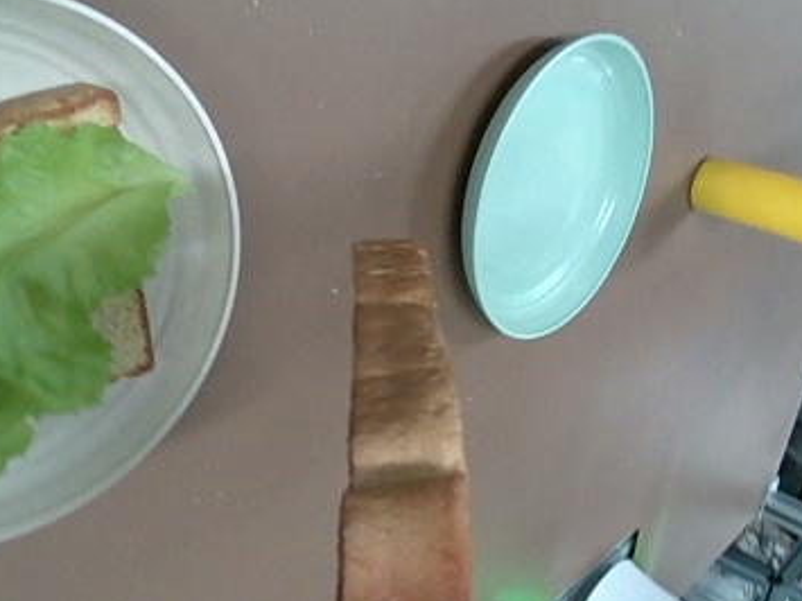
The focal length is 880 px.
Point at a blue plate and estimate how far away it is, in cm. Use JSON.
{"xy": [561, 163], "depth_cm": 58.4}
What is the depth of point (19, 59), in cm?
29.3
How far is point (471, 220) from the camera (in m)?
0.51
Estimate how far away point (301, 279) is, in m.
0.45
